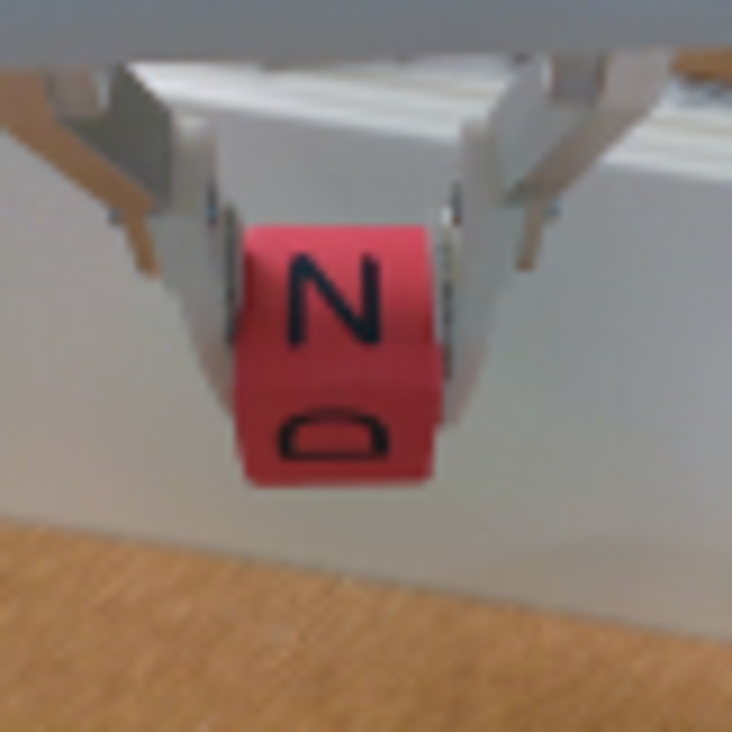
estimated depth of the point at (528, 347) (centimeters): 36.0
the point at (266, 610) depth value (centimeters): 45.3
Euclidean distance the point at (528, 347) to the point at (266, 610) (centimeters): 18.9
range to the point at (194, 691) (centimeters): 42.0
